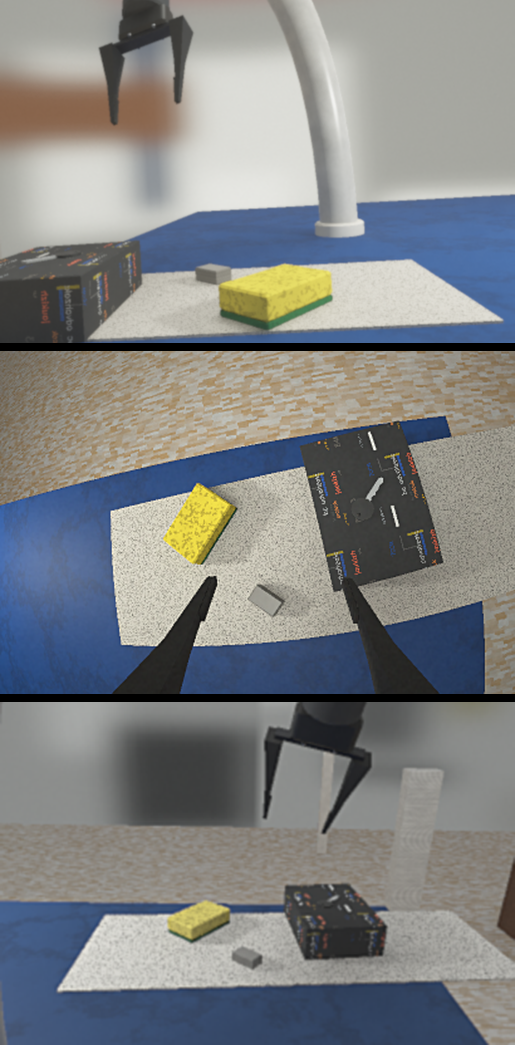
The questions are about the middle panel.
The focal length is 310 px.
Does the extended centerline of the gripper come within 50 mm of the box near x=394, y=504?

No

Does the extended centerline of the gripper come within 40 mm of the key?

No

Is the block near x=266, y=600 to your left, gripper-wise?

Yes

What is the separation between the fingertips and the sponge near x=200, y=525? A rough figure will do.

Measured at the fingertips, my distance to the sponge near x=200, y=525 is 225 mm.

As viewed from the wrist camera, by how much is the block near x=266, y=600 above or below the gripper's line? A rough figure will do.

Seen from the wrist camera, the block near x=266, y=600 sits off the gripper axis vertically, at 117 mm down.

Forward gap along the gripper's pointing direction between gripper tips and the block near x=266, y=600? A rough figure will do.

Measured along the approach axis, the fingertips are short of the block near x=266, y=600 by 148 mm.

